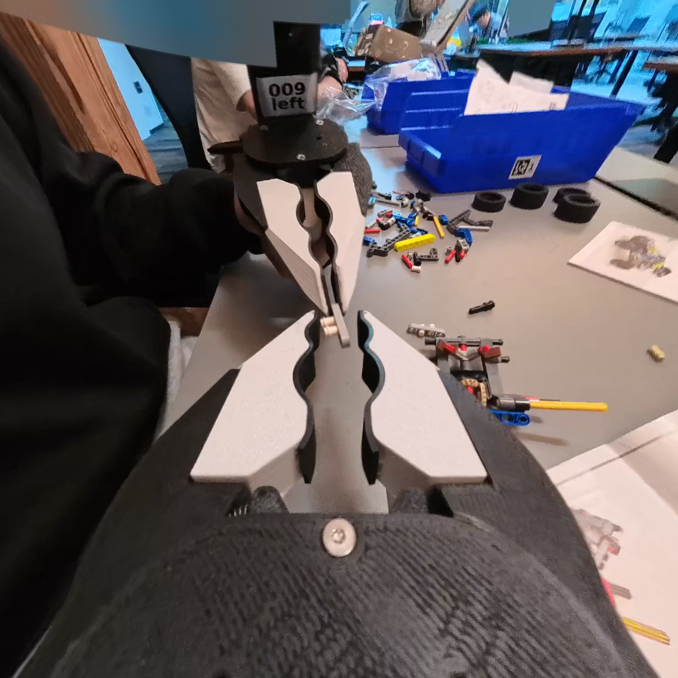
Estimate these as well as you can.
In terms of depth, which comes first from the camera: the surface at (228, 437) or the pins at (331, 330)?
The surface at (228, 437).

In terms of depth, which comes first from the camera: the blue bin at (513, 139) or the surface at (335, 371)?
The surface at (335, 371).

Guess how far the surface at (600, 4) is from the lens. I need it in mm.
Around 3564 mm.

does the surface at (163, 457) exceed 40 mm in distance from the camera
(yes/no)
Yes.

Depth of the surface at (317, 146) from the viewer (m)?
Around 0.195 m.

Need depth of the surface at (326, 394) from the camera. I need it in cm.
Around 20.7 cm.

